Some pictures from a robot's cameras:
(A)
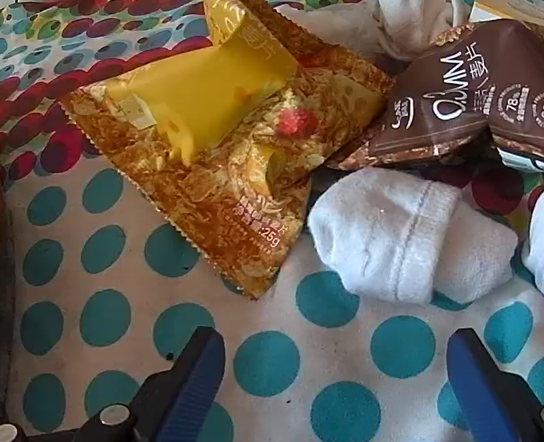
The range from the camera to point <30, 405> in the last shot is 134 mm.
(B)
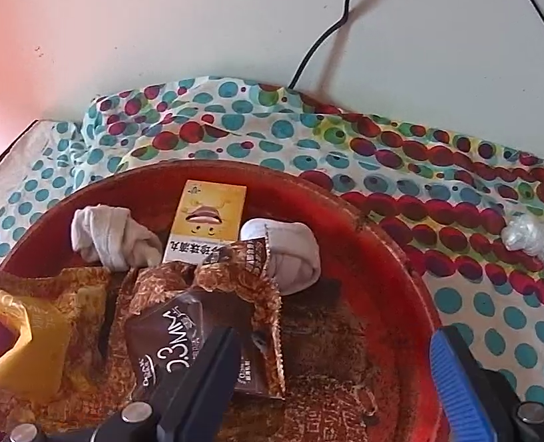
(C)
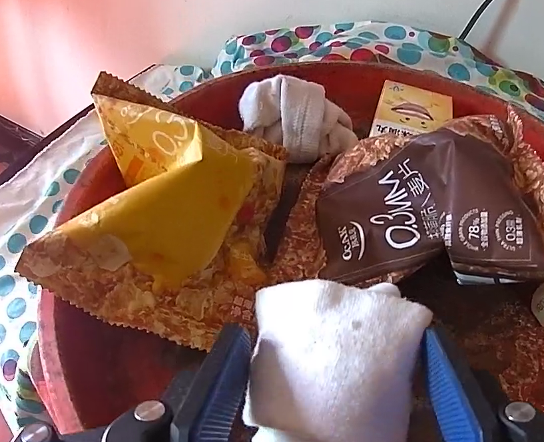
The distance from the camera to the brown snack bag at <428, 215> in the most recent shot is 143 mm.
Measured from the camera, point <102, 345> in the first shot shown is 147 mm away.
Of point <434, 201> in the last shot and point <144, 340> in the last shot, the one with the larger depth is point <144, 340> in the last shot.
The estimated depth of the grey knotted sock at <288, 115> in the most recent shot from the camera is 222 mm.
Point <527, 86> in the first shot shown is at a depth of 110 mm.
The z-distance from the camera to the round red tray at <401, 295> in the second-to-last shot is 287 mm.
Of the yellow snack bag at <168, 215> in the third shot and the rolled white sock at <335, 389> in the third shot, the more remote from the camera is the yellow snack bag.
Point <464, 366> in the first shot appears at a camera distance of 90 mm.
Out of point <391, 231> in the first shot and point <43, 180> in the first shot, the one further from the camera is point <43, 180> in the first shot.
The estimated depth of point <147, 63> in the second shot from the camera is 518 mm.
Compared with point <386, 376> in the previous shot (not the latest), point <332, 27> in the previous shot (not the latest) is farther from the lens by 143 mm.
